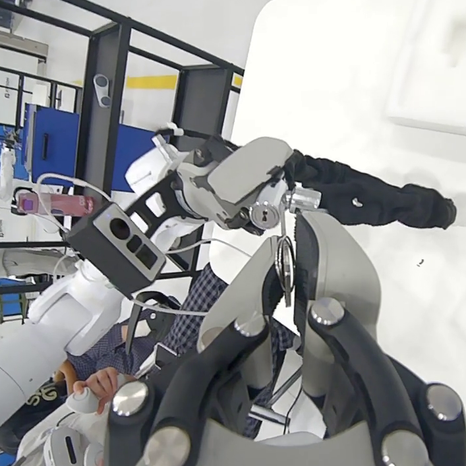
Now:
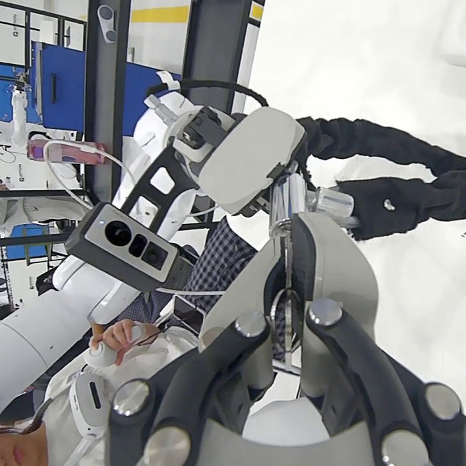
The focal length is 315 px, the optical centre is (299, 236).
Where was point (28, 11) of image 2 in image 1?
[21, 75]
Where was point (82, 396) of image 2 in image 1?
[57, 451]
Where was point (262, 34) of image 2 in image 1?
[242, 99]
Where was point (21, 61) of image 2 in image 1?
[12, 121]
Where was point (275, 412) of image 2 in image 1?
hidden
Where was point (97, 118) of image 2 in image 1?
[87, 174]
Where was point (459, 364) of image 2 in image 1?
hidden
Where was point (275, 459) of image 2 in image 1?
on the gripper
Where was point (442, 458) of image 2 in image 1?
on the gripper
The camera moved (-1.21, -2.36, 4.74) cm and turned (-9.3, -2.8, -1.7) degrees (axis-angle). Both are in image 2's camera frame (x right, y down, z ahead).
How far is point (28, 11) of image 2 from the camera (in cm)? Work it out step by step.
In image 1: (21, 75)
Lens distortion: too large to triangulate
Depth ≈ 306.4 cm
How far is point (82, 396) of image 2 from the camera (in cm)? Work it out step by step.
In image 1: (57, 451)
Lens distortion: too large to triangulate
Depth ≈ 71.2 cm
